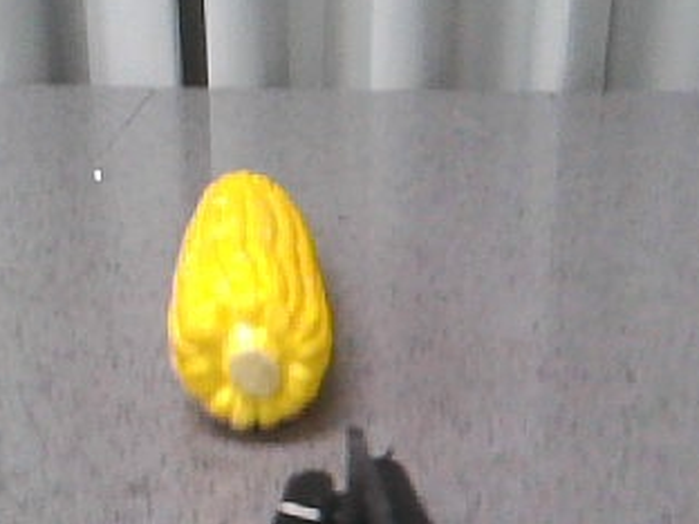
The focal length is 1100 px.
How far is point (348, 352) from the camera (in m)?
0.39
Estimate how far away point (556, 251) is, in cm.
47.9
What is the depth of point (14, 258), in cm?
46.6
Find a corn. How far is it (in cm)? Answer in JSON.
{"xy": [252, 321], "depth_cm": 32.0}
